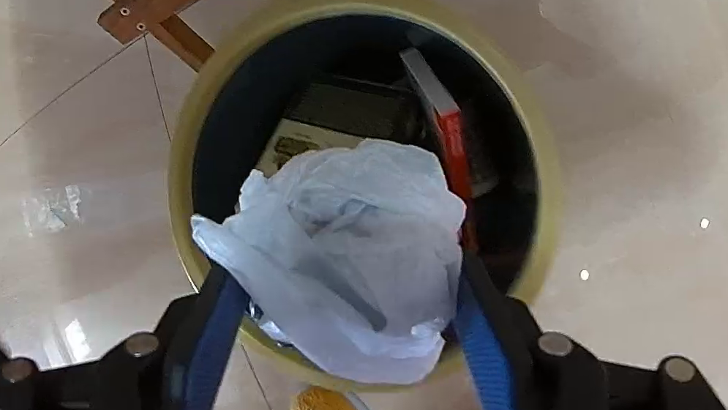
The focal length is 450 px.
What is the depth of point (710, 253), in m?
0.368
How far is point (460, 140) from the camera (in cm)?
28.0
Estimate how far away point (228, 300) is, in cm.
10.0
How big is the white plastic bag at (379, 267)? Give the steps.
True size ≈ 6.0 cm
Edges: (283, 166), (441, 331)
Apparent size = √((441 - 283)² + (331 - 166)²) = 228 px
